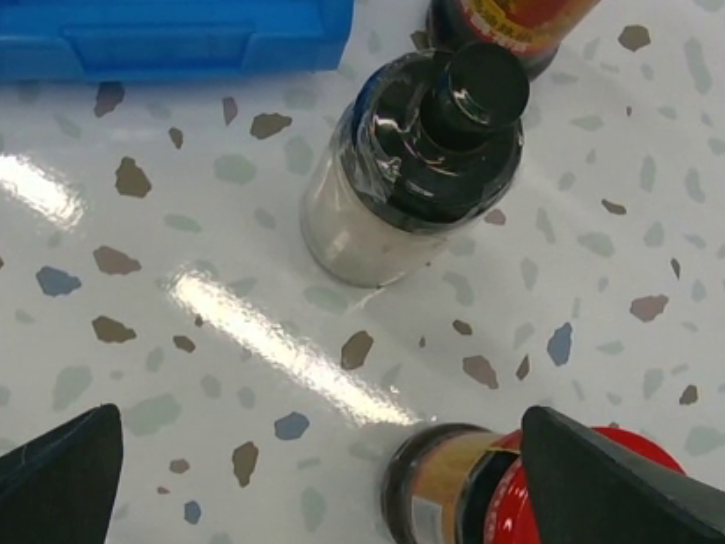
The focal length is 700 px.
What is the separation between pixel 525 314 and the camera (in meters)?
0.34

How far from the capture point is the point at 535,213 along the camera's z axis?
35.4 centimetres

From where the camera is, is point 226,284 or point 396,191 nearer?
point 396,191

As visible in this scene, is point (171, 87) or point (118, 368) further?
point (171, 87)

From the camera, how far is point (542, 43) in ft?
1.02

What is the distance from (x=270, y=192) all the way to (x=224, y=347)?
0.247 feet

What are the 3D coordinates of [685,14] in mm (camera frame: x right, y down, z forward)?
(175, -139, 398)

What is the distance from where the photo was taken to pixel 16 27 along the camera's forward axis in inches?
10.22

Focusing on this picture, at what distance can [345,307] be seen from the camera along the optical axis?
0.32 meters

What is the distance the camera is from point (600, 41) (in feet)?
1.26

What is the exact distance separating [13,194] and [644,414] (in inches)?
12.42

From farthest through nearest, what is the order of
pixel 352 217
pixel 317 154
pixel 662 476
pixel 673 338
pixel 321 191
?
1. pixel 673 338
2. pixel 317 154
3. pixel 321 191
4. pixel 352 217
5. pixel 662 476

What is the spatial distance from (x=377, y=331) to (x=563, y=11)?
6.06 inches

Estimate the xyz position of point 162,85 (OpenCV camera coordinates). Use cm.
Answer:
(-9.3, -8.6, 32.5)

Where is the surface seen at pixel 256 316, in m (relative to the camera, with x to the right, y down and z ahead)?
(-0.049, 0.020, 0.313)

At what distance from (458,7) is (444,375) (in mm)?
165

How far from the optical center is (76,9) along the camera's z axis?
26.7 cm

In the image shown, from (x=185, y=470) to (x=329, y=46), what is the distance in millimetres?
190

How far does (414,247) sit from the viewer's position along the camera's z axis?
25.5 cm

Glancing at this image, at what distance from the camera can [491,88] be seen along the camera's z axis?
7.72 inches

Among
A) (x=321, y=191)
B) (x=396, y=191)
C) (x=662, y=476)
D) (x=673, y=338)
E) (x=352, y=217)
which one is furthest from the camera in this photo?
(x=673, y=338)

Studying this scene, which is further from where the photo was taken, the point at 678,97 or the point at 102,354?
the point at 678,97

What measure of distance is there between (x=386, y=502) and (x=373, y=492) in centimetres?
1.5
